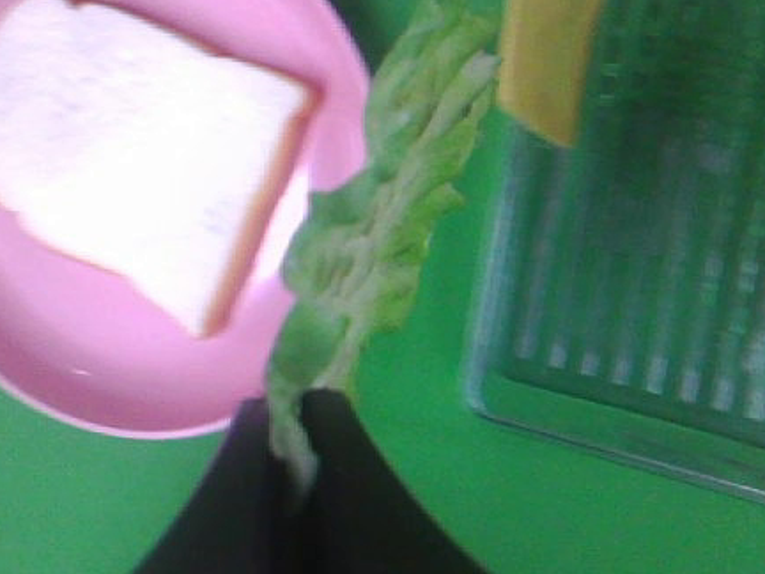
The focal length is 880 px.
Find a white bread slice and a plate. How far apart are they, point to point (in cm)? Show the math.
White bread slice: pixel (139, 147), depth ≈ 34.4 cm
Plate: pixel (52, 325), depth ≈ 37.7 cm
Gap across the image ≈ 8.4 cm
Depth gap = 37.7 - 34.4 = 3.3 cm
Distance = √(gap across the image² + depth gap²) = √(8.4² + 3.3²) = 9.0 cm
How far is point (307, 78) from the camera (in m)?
0.34
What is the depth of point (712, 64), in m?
0.31
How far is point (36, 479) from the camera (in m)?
0.39
